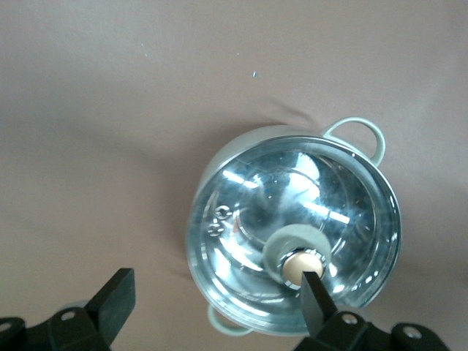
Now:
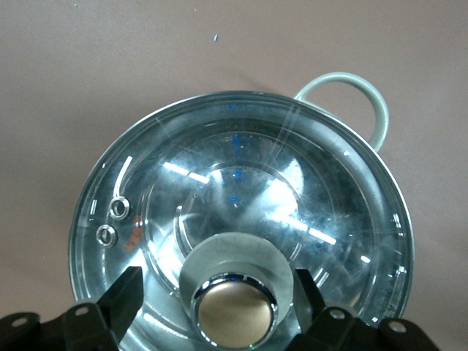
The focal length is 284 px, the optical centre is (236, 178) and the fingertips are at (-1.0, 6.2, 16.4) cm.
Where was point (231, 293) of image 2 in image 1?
[300, 259]
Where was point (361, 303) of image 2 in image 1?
[369, 260]
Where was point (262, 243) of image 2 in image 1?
[312, 229]
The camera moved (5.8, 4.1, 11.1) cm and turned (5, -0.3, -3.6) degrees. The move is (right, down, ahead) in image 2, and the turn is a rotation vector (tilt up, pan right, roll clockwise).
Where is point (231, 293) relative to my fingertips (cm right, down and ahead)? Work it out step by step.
In image 1: (300, 259)
Lens distortion: small
With the camera's turn undone = (300, 259) rotated by (-5, 0.3, 3.6) degrees = (297, 291)
Disparity in x = 297 − 231 = 66 px
Pixels from centre = 297 − 236 = 61 px
Depth = (focal length × move right − pixels from centre × move ahead) ÷ disparity = (284 × 5.8 − 61 × 11.1) ÷ 66 = (1647.2 − 677.1) ÷ 66 = 970.1 ÷ 66 = 14.7 cm
Right of the camera = (x − centre x) × depth ÷ focal length = (231 − 236) × 14.7 ÷ 284 = -0.3 cm
Down from the camera = (y − centre y) × depth ÷ focal length = (293 − 178) × 14.7 ÷ 284 = 6.0 cm
From the fingertips = (right, down, depth) − fingertips = (-0.3, 6.0, 14.7) − (-1.0, 6.2, 16.4) = (0.7, -0.2, -1.7) cm
Would closing now pinch that exact spot? yes
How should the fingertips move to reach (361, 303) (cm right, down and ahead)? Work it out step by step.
In image 1: (369, 260)
Lens distortion: small
With the camera's turn undone = (369, 260) rotated by (-5, 0.3, 3.6) degrees = (369, 296)
Disparity in x = 369 − 361 = 8 px, too small to triangulate
Estimated depth ≈ 20.1 cm
Right of the camera ≈ 9.0 cm
Down from the camera ≈ 8.9 cm
From the fingertips = (right, down, depth) − fingertips = (9.0, 8.9, 20.1) − (-1.0, 6.2, 16.4) = (10.0, 2.7, 3.7) cm
Would closing now pinch that exact spot? no
